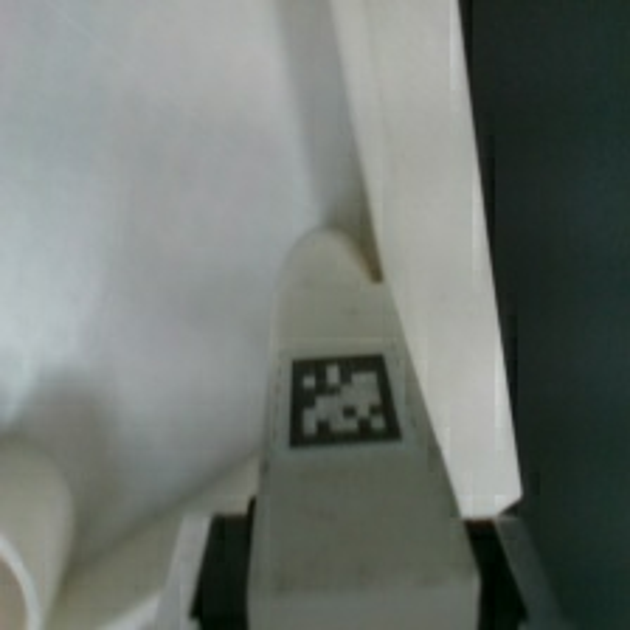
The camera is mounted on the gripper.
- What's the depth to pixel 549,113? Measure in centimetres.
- 14.0 cm
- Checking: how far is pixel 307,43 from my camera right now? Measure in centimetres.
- 13.2 cm
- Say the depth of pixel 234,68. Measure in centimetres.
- 13.2 cm
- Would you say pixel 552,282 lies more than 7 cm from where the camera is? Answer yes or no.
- Yes
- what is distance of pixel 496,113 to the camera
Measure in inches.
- 5.5 in
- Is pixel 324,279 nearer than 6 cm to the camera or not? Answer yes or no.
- No
